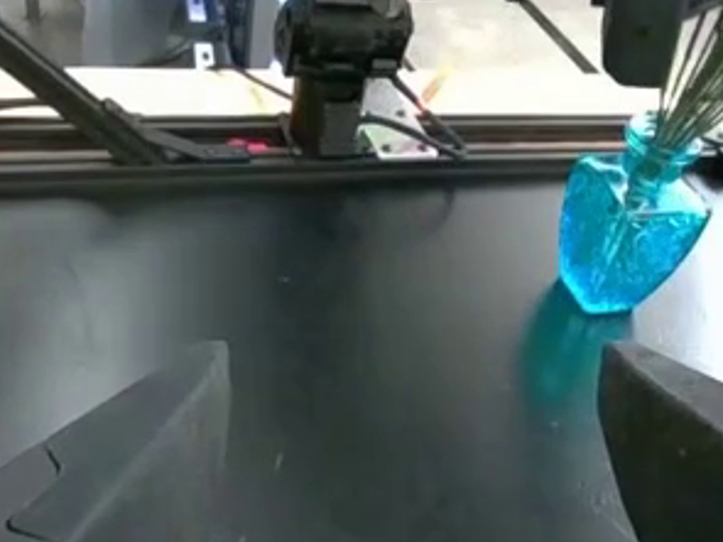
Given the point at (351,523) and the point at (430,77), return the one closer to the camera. the point at (351,523)
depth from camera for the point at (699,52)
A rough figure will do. 40 centimeters
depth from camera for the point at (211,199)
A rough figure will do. 58 centimeters
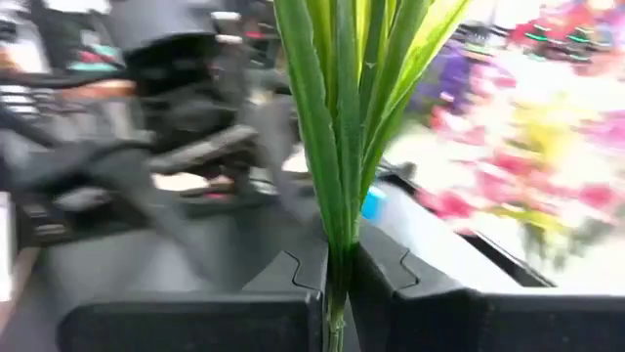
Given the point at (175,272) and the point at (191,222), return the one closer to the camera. the point at (175,272)
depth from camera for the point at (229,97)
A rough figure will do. 20 centimeters
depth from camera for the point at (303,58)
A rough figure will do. 7 centimeters
